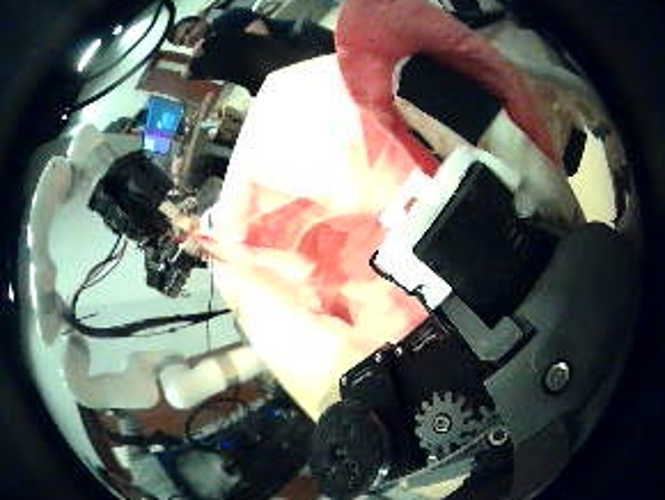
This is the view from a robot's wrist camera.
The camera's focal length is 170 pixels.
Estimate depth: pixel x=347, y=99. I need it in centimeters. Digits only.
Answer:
23.8
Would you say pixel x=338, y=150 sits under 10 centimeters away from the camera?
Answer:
nope
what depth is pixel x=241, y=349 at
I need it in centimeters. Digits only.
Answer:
42.5
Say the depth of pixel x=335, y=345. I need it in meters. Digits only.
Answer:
0.263
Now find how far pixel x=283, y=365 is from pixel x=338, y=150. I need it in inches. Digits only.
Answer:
18.1
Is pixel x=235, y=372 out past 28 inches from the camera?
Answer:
nope
